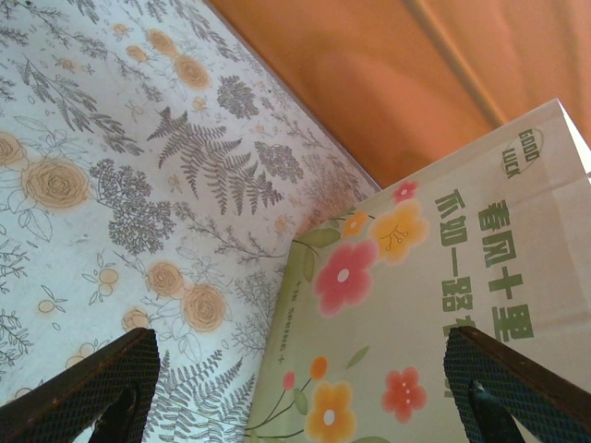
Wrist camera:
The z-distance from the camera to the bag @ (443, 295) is 21.0 cm.
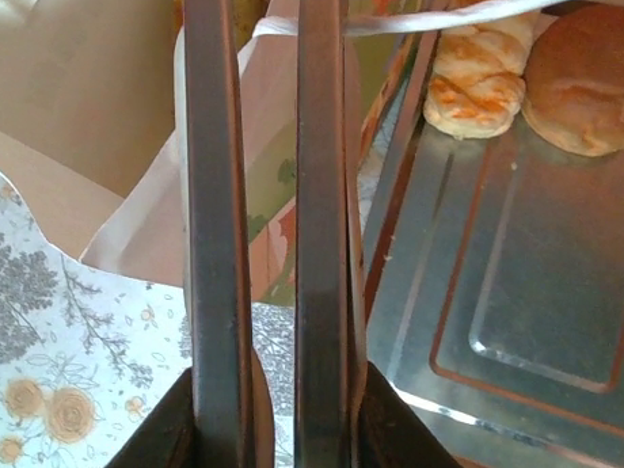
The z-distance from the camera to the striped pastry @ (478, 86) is 33.9 cm.
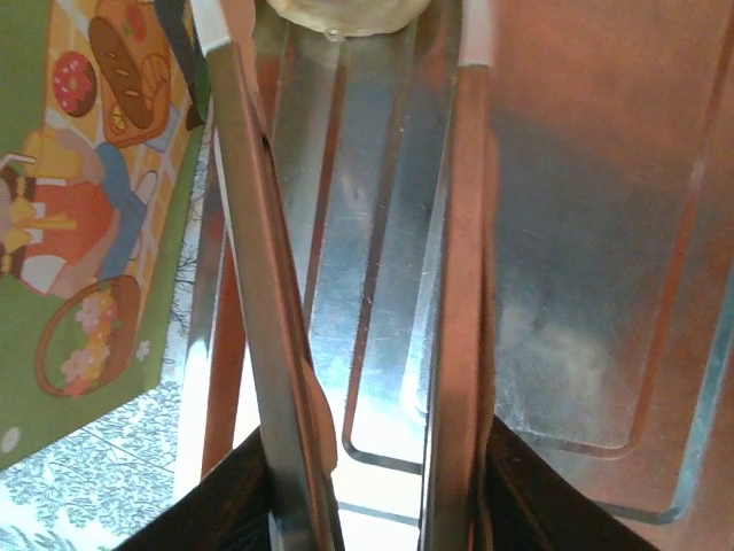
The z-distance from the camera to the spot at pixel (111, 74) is 11.8 cm.
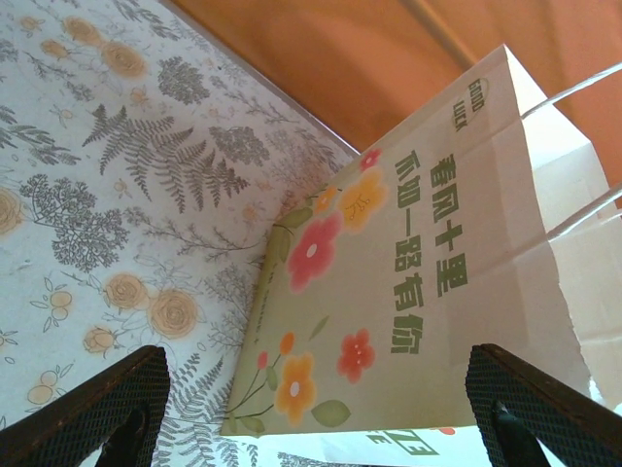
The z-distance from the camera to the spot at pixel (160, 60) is 39.6 cm.
